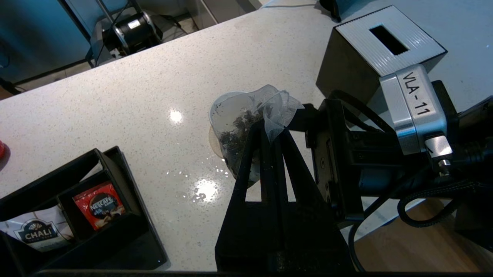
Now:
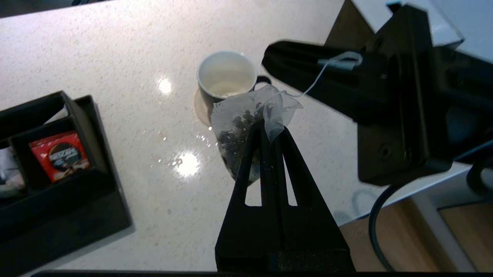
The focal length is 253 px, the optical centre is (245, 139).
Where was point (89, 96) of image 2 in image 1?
[116, 146]
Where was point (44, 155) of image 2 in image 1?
[85, 206]
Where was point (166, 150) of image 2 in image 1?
[189, 186]
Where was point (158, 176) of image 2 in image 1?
[185, 211]
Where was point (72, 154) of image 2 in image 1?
[109, 202]
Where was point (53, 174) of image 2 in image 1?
[94, 222]
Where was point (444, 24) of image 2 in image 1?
[426, 40]
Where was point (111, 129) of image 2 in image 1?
[138, 174]
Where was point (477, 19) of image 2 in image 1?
[463, 20]
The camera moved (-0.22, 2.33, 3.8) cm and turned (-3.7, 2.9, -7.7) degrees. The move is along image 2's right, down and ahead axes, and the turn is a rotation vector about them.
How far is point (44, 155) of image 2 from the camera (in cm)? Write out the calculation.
Same point in image 1: (85, 206)
Lens distortion: small
Corrected for the turn = (85, 206) rotated by (3.7, -2.9, 7.7) degrees = (62, 168)
Shift in x = 62 − 44 = 18 px
Pixels from centre = 62 − 245 = -183 px
Depth = (focal length × move right − pixels from centre × move ahead) / shift = (253 × (-0.22) − (-183) × 3.8) / 18 = (-55.66 − (-695.4)) / 18 = 639.74 / 18 = 35.5 cm
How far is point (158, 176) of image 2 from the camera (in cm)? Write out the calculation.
Same point in image 1: (185, 211)
Lens distortion: small
Corrected for the turn = (185, 211) rotated by (3.7, -2.9, 7.7) degrees = (164, 185)
Shift in y = 185 − 176 = 9 px, too small to triangulate
Depth by eye ≈ 41.1 cm
